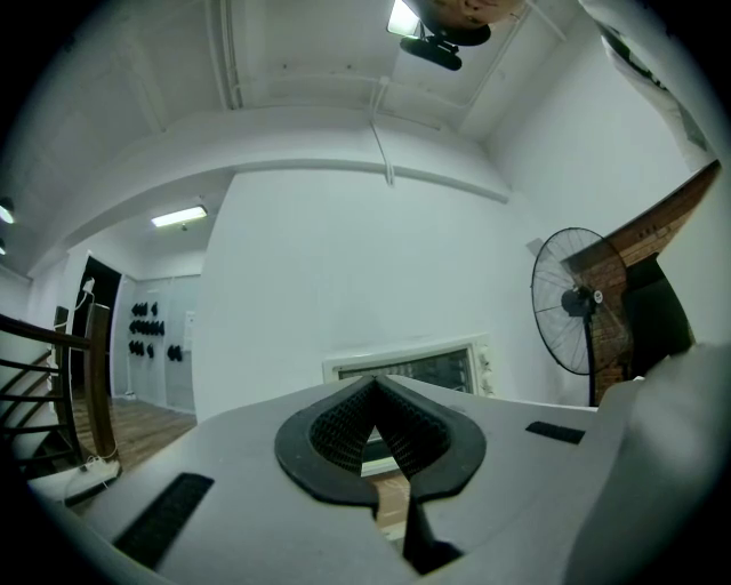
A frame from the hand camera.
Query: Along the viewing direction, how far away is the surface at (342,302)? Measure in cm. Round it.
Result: The camera is 71 cm from the surface at (342,302).
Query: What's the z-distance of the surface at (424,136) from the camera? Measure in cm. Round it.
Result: It's 123 cm away.
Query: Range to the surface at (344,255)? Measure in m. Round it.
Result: The camera is 0.78 m from the surface at (344,255).
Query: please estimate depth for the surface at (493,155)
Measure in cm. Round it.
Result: The camera is 137 cm from the surface at (493,155).
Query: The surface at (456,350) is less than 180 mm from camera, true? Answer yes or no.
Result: no
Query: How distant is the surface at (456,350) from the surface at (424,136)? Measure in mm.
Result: That's roughly 1811 mm.
